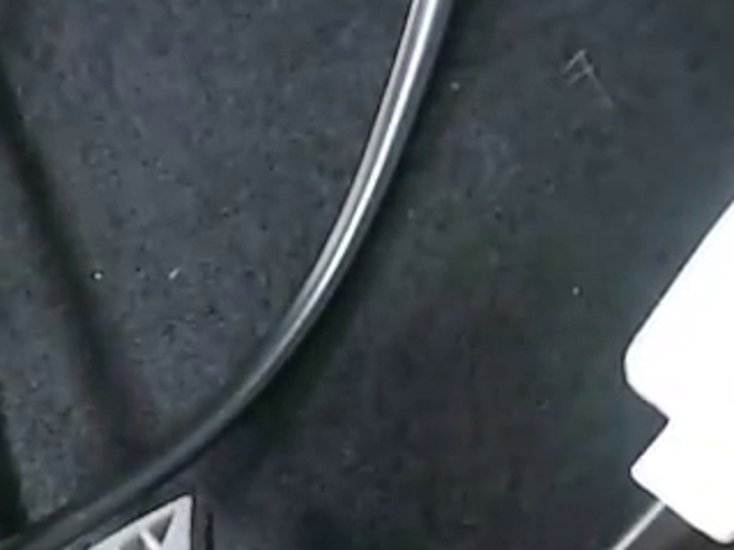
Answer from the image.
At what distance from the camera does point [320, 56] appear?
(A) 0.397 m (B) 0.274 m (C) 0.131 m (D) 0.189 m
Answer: (C)
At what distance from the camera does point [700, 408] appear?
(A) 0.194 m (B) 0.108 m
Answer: (B)
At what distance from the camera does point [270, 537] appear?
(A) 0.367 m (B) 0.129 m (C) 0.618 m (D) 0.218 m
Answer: (B)
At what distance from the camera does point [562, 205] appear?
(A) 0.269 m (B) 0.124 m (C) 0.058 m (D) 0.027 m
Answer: (B)
